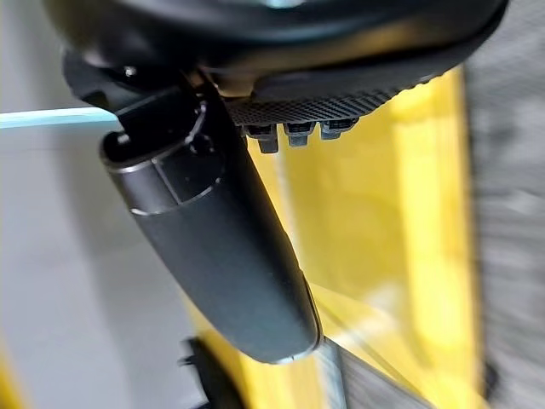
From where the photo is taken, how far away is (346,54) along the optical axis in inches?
2.02

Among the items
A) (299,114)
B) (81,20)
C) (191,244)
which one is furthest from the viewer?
(299,114)

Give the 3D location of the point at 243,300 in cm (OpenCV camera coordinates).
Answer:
(-0.7, 2.5, 7.5)

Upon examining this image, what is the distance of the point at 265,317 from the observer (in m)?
0.08

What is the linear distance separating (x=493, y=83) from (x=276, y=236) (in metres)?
0.69

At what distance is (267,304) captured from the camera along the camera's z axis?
0.255ft

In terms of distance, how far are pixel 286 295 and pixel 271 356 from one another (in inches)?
1.06

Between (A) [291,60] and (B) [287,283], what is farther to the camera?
(B) [287,283]

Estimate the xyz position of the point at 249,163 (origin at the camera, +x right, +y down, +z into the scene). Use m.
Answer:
(-0.005, -0.014, 0.068)

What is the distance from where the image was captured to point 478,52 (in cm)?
52.2

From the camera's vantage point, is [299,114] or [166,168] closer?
[166,168]

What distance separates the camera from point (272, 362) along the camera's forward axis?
0.304ft

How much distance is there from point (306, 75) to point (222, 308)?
0.216 feet

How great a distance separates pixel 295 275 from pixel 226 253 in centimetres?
2.7

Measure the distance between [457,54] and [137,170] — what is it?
0.235 feet

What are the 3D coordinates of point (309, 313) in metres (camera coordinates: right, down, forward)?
(0.015, 0.036, 0.092)

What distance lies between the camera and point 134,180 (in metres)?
0.06

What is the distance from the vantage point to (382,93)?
69mm

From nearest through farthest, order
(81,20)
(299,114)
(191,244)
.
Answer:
(81,20) < (191,244) < (299,114)

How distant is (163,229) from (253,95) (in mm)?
43

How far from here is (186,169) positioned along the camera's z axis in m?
0.06

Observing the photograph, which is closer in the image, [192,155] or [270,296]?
[192,155]

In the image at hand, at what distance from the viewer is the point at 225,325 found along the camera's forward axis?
81 millimetres
